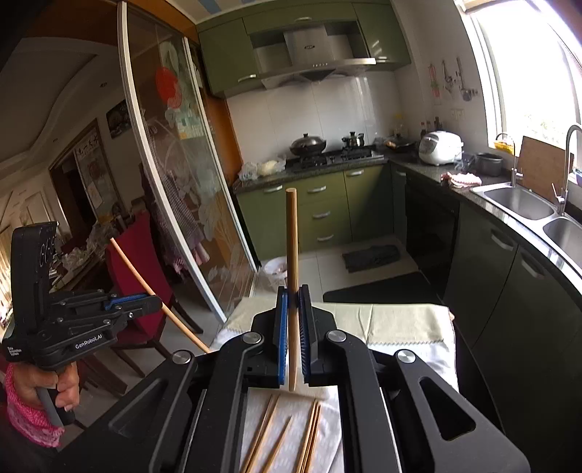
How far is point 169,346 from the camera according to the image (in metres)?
1.435

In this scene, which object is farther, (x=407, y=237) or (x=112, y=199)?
(x=112, y=199)

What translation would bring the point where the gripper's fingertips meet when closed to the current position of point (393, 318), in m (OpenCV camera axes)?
(0.253, 0.153, 0.352)

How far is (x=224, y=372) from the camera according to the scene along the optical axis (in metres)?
0.063

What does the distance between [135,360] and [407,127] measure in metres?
3.261

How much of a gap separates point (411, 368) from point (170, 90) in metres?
1.446

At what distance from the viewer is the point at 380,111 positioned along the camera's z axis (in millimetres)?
1869

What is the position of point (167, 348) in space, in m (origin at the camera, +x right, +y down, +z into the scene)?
(-0.944, 0.842, 1.409)

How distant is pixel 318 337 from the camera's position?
0.085 metres

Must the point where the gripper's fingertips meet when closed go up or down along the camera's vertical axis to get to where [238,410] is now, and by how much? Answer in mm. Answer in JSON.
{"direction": "down", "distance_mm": 18}

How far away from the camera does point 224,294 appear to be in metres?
1.292

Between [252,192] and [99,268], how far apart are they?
1.408 metres

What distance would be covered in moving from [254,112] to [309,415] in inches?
90.08

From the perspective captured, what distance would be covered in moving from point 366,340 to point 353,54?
92.80 inches

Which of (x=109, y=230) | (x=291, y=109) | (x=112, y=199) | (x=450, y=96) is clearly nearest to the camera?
(x=450, y=96)

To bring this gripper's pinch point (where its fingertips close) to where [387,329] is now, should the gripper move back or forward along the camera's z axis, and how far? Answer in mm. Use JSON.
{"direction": "forward", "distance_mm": 330}

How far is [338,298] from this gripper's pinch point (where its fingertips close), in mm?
1519

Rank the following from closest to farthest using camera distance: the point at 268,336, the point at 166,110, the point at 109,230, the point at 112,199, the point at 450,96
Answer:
the point at 268,336
the point at 166,110
the point at 450,96
the point at 109,230
the point at 112,199

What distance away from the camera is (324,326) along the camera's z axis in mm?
91

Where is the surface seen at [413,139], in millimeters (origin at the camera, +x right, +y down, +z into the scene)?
(1122, -904, 1647)

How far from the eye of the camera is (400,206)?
1.619 meters

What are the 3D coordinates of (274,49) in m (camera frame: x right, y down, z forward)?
(-0.138, -1.757, 1.502)

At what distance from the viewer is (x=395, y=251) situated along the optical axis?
5.863 ft

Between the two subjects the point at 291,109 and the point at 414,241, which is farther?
the point at 291,109

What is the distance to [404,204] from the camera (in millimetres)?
1525

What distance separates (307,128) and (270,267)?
4.480 feet

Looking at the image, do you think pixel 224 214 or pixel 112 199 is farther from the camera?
pixel 112 199
